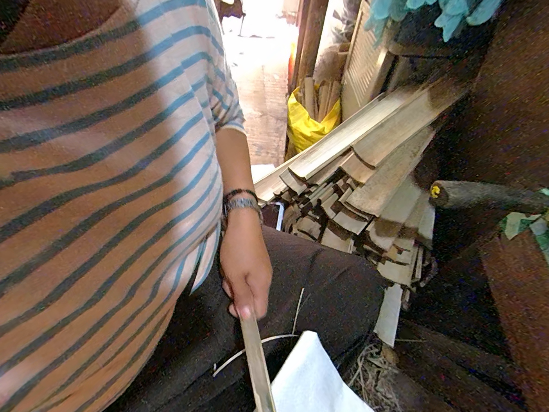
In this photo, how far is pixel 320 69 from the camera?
3.747ft

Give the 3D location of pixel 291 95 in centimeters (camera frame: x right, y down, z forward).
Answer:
(7.2, -48.1, 103.5)

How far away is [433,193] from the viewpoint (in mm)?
348

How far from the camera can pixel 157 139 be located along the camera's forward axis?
181 millimetres

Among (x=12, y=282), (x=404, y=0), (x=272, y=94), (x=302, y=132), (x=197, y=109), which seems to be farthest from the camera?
(x=272, y=94)

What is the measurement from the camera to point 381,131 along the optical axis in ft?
1.76

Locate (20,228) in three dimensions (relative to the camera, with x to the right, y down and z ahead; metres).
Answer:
(-0.129, 0.011, 0.120)

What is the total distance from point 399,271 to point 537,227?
24.1 centimetres

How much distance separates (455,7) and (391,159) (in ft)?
0.90

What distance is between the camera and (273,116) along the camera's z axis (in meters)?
0.97

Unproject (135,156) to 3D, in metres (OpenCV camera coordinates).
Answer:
(-0.097, -0.034, 0.165)

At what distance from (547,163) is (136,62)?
0.55 m

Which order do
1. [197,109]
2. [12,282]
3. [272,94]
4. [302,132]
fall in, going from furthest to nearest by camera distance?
[272,94] > [302,132] > [197,109] > [12,282]

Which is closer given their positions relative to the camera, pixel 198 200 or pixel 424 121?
pixel 198 200

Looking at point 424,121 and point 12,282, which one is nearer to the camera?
point 12,282

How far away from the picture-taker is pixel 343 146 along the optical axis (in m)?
0.54

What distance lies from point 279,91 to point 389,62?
0.56 meters

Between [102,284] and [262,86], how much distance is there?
119.1cm

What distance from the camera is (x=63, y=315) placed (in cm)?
13.7

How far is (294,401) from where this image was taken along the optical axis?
29.1 centimetres

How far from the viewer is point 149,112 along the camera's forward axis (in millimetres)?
176

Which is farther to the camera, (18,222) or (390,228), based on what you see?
(390,228)

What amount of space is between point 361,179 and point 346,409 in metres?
0.39
